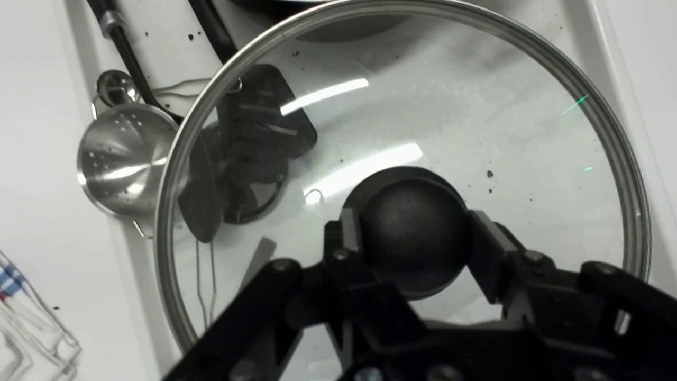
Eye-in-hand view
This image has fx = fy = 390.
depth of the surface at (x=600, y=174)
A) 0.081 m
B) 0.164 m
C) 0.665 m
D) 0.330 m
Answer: D)
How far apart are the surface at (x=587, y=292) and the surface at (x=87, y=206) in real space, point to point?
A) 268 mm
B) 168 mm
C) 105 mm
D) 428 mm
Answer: D)
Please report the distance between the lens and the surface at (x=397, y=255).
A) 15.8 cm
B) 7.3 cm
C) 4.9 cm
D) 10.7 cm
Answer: A)
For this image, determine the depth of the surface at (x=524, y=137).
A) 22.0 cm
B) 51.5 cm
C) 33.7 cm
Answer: C)
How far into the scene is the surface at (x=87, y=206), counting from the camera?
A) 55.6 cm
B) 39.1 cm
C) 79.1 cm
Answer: B)
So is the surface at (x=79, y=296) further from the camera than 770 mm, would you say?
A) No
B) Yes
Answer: A)
